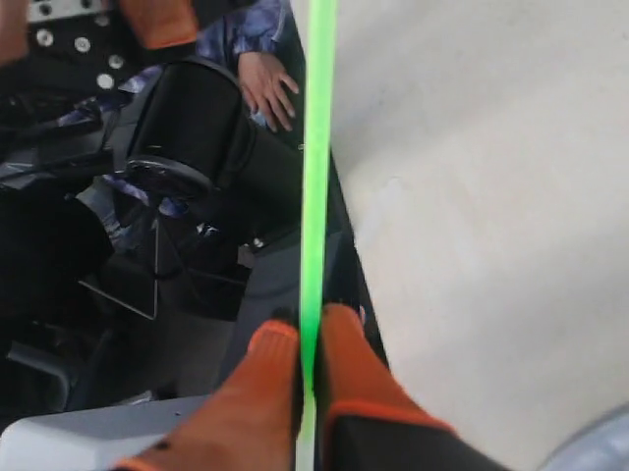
Can you tell how far point (491,189) is from the camera in inches? Tell me briefly.
It's roughly 13.8 inches from the lens.

If you stretched a string from point (514,182) straight to point (249,370), how long would it be in inches? Tell me briefly.
Somewhere around 11.9 inches.

Of the two, point (249,370) and point (138,336), which one is farther back? Tell me briefly.
Point (138,336).

